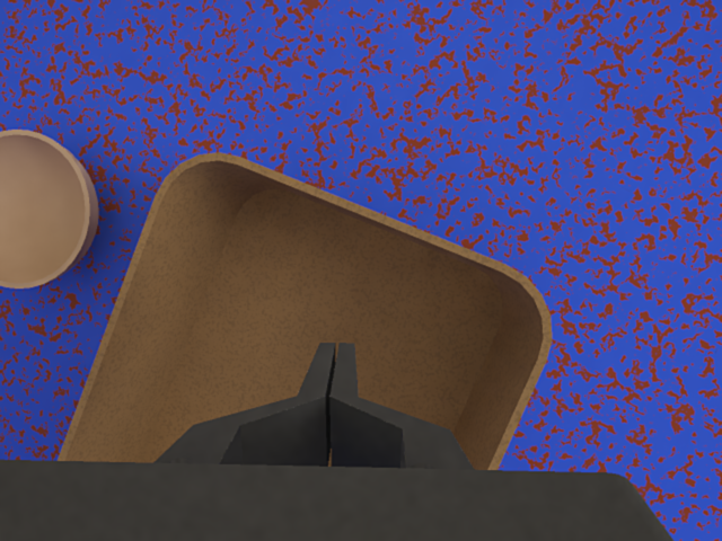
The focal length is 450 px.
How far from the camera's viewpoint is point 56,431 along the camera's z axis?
0.30m

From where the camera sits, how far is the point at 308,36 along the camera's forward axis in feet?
0.90

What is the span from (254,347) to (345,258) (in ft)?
0.26

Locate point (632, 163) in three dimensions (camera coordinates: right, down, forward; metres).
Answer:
(0.153, -0.060, 0.254)

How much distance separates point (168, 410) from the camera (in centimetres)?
28.9

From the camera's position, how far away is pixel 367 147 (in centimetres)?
27.2

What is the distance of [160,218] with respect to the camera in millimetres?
202

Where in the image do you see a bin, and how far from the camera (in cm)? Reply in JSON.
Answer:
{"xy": [288, 289], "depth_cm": 27.7}

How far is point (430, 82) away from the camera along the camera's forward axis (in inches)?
10.47

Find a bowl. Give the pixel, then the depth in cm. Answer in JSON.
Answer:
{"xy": [42, 210], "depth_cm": 29.4}

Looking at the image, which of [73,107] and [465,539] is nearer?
[465,539]

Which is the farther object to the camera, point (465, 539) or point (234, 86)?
point (234, 86)

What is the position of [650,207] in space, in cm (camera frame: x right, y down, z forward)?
(16.3, -3.5, 25.3)

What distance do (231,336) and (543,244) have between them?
0.642ft

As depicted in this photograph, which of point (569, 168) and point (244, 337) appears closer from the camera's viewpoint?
point (569, 168)

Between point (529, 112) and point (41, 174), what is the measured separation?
307mm

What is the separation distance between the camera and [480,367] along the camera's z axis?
264 mm

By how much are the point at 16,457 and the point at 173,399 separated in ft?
0.41

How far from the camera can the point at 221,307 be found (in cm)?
28.2
